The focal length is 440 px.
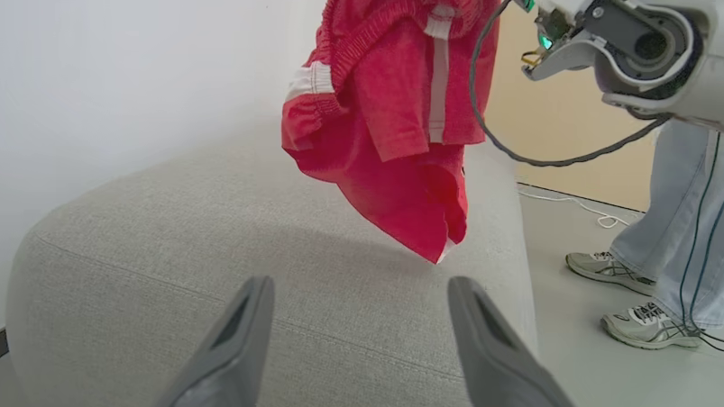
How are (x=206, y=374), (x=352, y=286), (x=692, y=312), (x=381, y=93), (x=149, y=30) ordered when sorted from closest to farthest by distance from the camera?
1. (x=206, y=374)
2. (x=381, y=93)
3. (x=352, y=286)
4. (x=149, y=30)
5. (x=692, y=312)

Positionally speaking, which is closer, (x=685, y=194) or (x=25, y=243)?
(x=25, y=243)

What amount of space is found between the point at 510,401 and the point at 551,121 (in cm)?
204.3

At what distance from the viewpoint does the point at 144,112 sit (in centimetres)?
87.7

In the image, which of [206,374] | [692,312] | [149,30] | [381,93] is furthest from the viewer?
[692,312]

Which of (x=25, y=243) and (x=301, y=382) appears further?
(x=25, y=243)

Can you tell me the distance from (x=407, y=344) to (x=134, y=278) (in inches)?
10.00

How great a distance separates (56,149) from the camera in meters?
0.71

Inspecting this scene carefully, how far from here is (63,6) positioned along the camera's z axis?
2.221 feet

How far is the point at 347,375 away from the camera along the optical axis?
0.35m

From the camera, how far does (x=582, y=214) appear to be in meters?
1.83

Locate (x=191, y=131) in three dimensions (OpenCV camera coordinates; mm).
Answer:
(-386, -160, 1029)

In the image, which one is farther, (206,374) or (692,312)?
(692,312)

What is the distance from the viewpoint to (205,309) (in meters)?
0.38

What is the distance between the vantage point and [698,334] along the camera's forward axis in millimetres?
1030

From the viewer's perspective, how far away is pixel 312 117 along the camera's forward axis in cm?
34.5

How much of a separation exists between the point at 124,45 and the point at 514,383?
904mm

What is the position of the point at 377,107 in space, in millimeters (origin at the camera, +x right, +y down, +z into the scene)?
(11, -67, 323)

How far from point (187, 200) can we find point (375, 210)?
0.22 metres

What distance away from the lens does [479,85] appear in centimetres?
31.2

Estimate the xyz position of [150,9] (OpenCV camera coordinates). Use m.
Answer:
(-0.381, -0.348, 0.835)

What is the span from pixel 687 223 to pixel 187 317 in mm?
1112
